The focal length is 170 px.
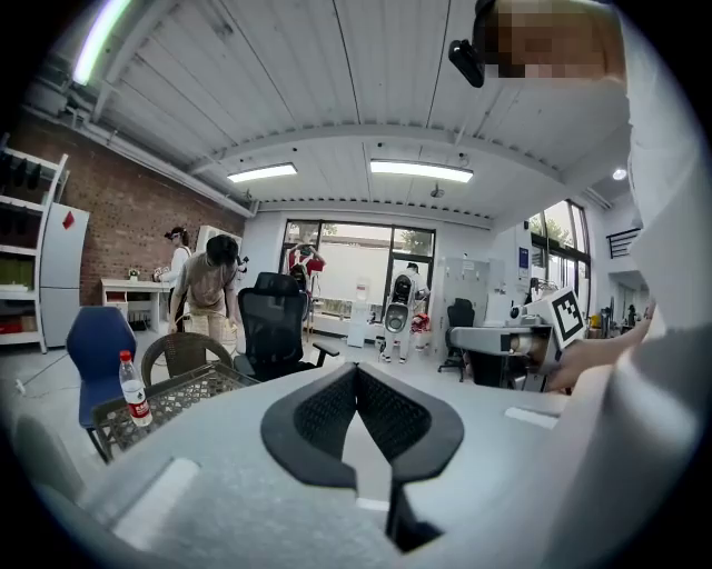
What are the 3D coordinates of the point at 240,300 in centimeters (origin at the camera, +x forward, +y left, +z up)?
(104.6, 81.4, -14.0)

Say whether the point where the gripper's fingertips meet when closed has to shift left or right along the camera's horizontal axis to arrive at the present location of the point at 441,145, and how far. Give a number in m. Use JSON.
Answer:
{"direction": "right", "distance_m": 0.965}

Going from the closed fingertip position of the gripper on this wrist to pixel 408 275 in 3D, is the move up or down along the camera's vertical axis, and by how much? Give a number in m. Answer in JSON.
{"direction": "up", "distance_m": 0.139}

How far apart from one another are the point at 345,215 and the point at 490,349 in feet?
13.11

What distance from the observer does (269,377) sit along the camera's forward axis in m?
0.98

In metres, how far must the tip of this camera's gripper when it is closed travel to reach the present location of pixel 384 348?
2.78

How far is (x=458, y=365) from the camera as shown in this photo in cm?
219.6

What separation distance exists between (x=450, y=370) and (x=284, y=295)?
8.569ft

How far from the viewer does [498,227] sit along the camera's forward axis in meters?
2.99

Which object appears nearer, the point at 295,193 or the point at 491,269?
the point at 491,269

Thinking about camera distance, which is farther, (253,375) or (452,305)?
(452,305)

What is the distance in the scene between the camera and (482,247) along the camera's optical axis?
10.873 feet

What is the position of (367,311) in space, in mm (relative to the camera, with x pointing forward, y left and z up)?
(3164, -224, -591)

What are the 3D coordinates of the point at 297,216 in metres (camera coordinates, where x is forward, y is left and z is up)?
(3.999, 1.492, 1.663)

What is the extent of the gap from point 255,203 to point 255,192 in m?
0.53

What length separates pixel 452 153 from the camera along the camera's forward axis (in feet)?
5.68

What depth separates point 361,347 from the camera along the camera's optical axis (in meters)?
3.11

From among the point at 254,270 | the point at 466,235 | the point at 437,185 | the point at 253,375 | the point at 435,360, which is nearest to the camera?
the point at 253,375

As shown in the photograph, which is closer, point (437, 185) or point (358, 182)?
point (437, 185)

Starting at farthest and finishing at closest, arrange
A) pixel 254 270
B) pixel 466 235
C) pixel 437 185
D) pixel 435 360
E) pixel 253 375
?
pixel 254 270 → pixel 466 235 → pixel 435 360 → pixel 437 185 → pixel 253 375

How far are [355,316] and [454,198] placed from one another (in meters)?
3.03

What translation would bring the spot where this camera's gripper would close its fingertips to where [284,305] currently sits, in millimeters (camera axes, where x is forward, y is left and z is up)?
(1153, 578, -139)

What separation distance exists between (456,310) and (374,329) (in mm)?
1569

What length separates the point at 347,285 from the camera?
3785mm

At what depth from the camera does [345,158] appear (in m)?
2.20

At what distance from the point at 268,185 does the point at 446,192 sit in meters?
3.58

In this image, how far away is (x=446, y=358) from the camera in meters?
2.57
